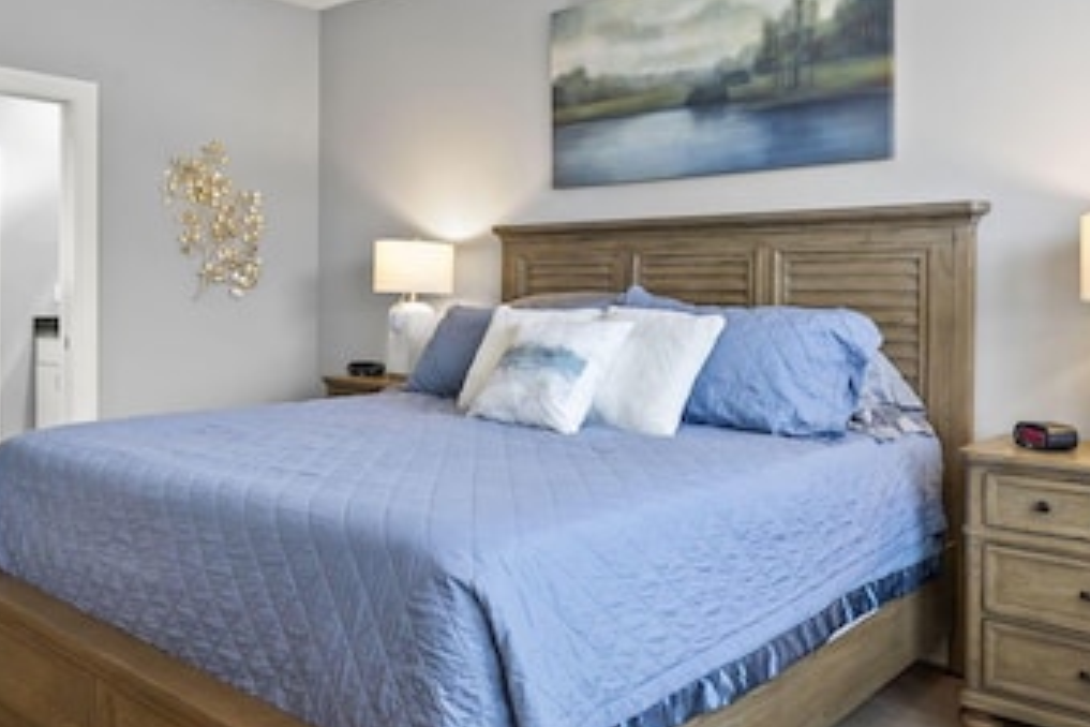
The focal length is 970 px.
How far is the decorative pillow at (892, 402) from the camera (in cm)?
292.4
